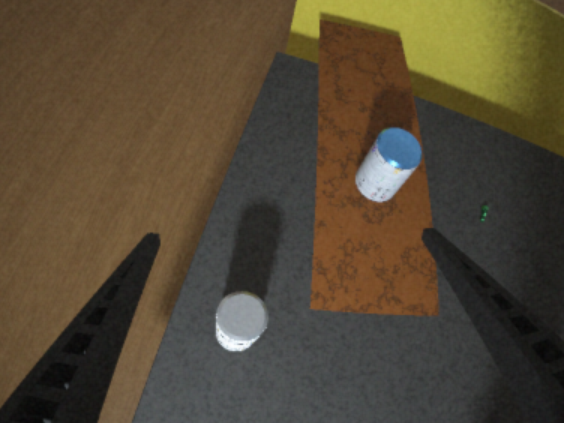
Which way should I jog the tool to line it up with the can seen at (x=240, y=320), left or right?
Left
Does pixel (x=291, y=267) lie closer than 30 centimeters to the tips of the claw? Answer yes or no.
No
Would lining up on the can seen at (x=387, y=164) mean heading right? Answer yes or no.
Yes
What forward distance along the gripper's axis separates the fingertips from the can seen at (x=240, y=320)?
Approx. 19.4 centimeters
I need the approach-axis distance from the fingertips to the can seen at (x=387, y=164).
Approx. 39.8 centimeters
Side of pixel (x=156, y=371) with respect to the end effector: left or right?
Left
